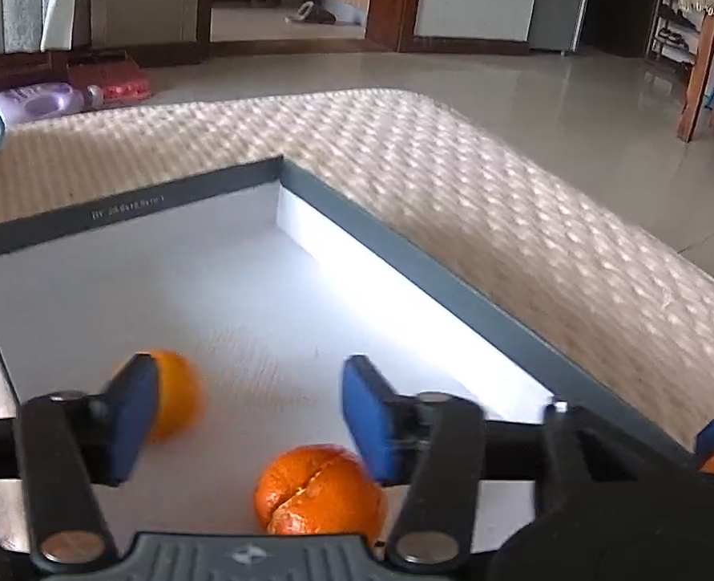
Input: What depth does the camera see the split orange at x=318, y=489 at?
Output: 165 mm.
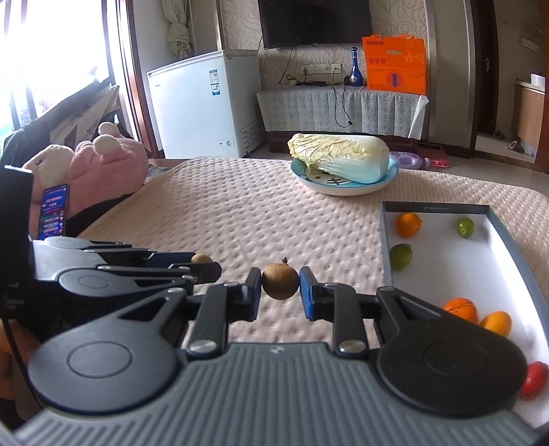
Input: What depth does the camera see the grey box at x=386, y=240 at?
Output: 251 mm.
